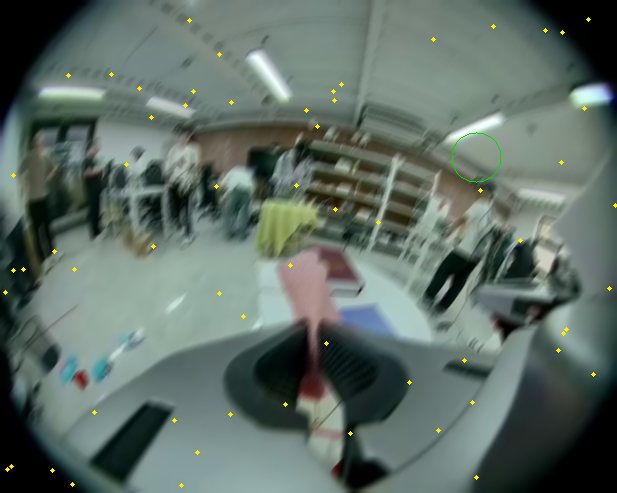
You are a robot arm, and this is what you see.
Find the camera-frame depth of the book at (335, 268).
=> 0.44 meters
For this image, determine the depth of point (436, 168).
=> 2.48 meters
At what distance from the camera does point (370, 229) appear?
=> 3.03 meters
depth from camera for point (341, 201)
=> 2.82 meters
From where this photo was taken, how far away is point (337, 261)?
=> 0.48 meters
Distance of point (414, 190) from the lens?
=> 2.36 meters
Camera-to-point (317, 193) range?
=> 3.11 meters
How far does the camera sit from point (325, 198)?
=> 3.11 meters
